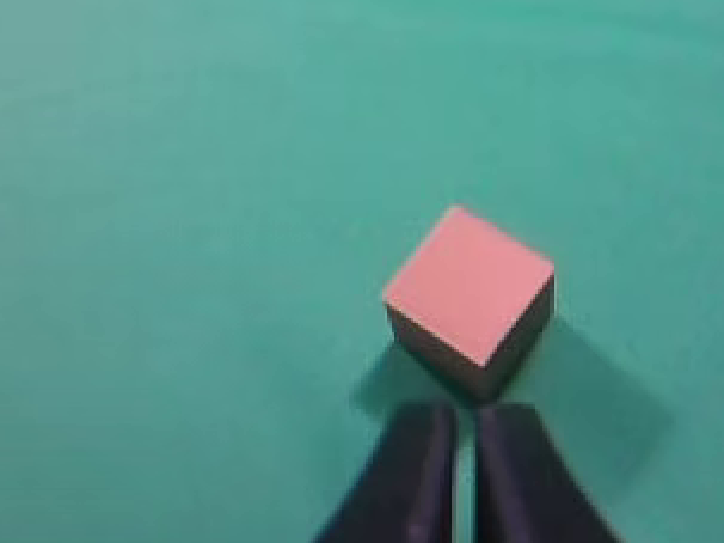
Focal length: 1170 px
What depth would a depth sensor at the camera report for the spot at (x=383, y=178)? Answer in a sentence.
The spot at (x=383, y=178) has a depth from the camera of 0.330m.
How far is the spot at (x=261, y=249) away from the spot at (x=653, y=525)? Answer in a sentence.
The direct distance between the spot at (x=261, y=249) and the spot at (x=653, y=525) works out to 0.125m.
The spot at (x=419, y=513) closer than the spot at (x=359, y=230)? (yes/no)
yes
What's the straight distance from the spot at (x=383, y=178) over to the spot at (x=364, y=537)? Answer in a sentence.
Between the spot at (x=383, y=178) and the spot at (x=364, y=537), the distance is 0.245m.
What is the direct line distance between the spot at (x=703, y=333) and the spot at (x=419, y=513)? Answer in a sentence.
A straight line from the spot at (x=703, y=333) to the spot at (x=419, y=513) would be 0.222m long.
